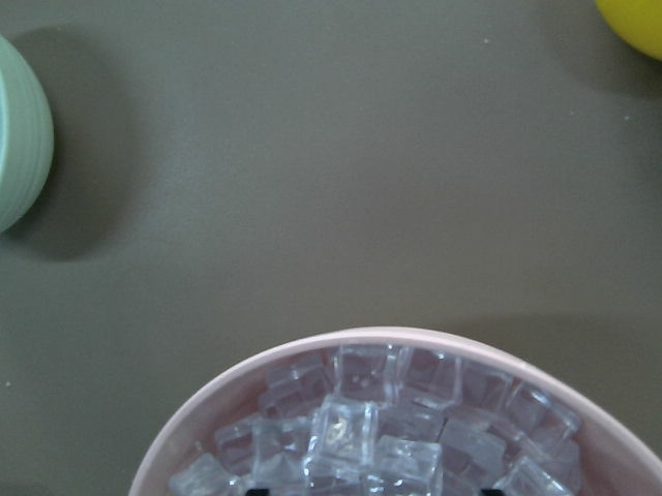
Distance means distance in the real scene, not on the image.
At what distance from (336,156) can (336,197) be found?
21 millimetres

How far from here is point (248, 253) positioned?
0.854ft

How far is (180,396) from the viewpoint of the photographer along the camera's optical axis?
0.278 m

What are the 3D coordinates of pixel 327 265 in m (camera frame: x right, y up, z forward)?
(-0.003, -0.010, 0.250)

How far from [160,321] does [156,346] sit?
15mm

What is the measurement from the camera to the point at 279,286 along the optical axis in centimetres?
25.7

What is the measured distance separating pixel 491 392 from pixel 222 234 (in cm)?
15.9

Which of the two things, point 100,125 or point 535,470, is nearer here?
point 535,470

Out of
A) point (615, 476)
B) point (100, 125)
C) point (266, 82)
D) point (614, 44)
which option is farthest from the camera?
point (100, 125)

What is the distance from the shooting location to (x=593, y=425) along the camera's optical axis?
170 millimetres

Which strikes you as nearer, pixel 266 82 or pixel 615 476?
pixel 615 476

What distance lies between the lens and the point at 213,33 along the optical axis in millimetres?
255

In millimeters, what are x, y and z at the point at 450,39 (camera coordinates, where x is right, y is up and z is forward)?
(56, 98, 225)

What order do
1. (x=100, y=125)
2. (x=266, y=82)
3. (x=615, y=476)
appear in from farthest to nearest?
1. (x=100, y=125)
2. (x=266, y=82)
3. (x=615, y=476)

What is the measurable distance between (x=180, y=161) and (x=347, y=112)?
0.097m

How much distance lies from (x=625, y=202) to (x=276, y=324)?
0.179m

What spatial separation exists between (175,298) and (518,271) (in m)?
0.185

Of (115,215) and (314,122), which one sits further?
(115,215)

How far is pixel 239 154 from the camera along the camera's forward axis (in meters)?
0.257

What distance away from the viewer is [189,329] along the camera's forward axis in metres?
0.273

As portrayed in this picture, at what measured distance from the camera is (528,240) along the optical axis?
0.736ft

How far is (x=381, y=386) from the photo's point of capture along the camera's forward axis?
182 millimetres

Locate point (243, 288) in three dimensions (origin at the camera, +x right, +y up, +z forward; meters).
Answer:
(-0.049, -0.023, 0.263)
